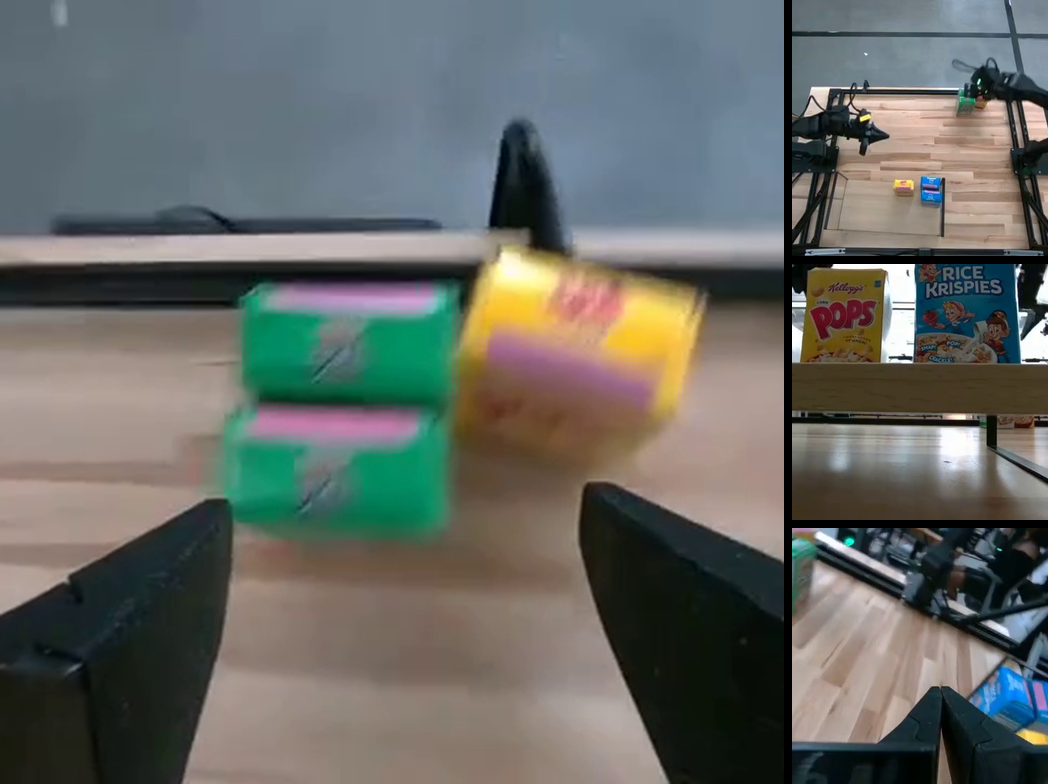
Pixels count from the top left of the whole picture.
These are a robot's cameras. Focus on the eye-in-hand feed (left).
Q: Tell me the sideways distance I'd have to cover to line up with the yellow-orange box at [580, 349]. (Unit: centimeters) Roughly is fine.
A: Right 7 centimeters
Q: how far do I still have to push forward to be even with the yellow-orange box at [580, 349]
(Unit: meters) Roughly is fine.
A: About 0.13 meters
